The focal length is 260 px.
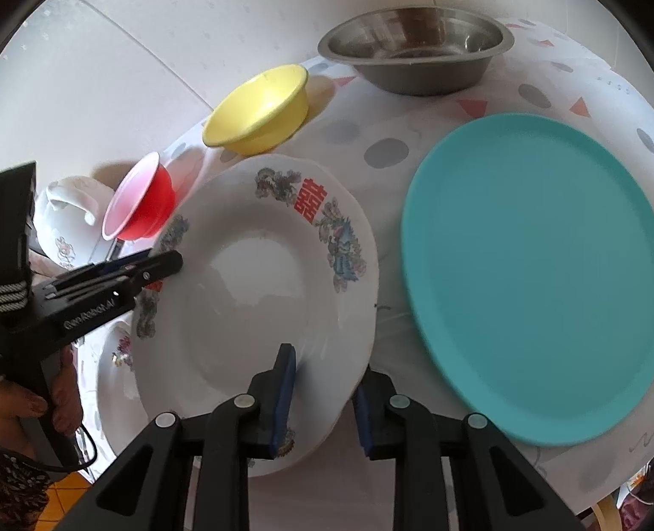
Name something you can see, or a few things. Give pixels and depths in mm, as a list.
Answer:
- dragon plate [258,308]: 157 mm

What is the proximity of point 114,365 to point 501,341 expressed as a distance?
36.1 centimetres

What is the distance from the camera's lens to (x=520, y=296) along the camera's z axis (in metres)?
0.107

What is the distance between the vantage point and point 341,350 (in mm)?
100

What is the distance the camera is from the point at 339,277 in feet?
0.387

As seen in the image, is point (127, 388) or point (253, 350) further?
point (127, 388)

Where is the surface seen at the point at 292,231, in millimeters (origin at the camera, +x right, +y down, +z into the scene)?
(-20, -20, 154)

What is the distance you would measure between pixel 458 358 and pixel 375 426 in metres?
0.064

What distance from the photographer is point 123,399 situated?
0.200 m

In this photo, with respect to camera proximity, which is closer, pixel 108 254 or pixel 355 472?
pixel 355 472

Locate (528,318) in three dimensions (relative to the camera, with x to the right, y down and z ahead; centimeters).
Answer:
(10.2, 2.5, 10.2)

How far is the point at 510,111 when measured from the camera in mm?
140

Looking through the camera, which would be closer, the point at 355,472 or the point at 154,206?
the point at 355,472

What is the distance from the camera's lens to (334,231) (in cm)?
12.7

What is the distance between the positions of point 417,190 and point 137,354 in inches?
8.94

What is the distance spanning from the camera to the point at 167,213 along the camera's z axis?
25.6 centimetres

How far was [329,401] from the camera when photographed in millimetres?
93

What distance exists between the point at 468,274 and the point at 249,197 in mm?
142
